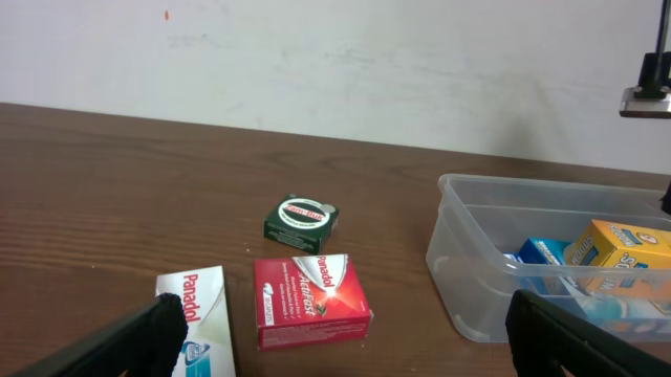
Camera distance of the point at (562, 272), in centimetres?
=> 24 centimetres
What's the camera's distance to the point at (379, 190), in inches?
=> 19 inches
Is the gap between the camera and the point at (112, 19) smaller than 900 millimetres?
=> yes
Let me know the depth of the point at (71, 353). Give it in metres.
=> 0.06 metres
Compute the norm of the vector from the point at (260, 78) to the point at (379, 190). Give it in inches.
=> 11 inches
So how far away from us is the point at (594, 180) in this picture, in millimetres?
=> 629 millimetres
